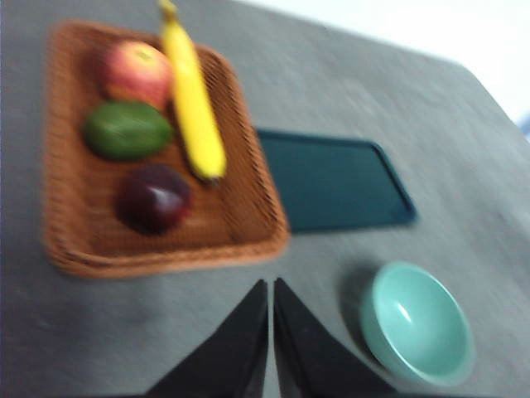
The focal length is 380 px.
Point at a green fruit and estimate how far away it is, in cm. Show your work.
Location: (127, 129)
Endpoints: (127, 101), (127, 159)
Size in the image = 159 - 101 = 58 px
Real size: about 5.3 cm
Depth = focal length * real size / size in the image = 380 * 5.3 / 58 = 34.7 cm
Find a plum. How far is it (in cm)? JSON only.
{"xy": [155, 200], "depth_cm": 30.6}
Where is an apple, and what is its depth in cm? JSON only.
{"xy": [134, 72], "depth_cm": 36.8}
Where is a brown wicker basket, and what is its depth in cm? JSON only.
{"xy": [249, 219], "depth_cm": 37.3}
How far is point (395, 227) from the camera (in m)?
0.527
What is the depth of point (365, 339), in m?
0.380
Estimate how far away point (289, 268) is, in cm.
40.7
